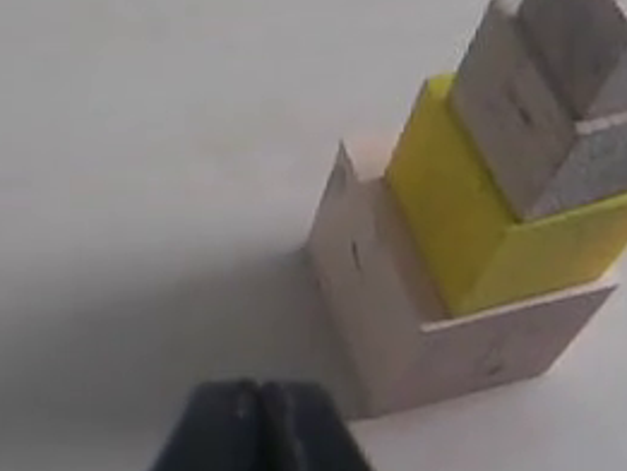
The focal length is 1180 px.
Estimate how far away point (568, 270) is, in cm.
39.8
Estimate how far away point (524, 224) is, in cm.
35.6
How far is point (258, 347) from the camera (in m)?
0.47
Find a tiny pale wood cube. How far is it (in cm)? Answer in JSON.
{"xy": [419, 354], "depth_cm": 41.7}
